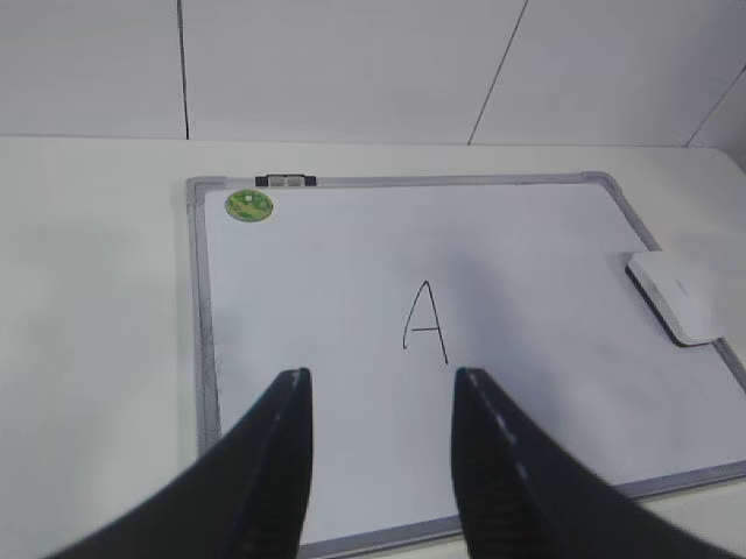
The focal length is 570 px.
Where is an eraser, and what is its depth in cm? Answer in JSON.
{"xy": [683, 297], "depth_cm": 69.2}
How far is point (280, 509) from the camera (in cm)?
8.5
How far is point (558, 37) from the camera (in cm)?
74.0
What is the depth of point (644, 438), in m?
0.586
